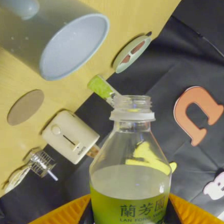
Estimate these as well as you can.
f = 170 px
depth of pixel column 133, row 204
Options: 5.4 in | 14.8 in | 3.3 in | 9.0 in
3.3 in
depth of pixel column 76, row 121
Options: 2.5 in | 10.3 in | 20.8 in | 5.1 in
20.8 in
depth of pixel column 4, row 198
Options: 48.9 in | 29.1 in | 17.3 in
29.1 in
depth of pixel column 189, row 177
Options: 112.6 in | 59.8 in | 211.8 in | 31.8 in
31.8 in
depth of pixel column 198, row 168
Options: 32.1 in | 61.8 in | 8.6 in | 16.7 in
32.1 in
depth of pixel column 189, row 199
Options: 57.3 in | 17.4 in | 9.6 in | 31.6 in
31.6 in
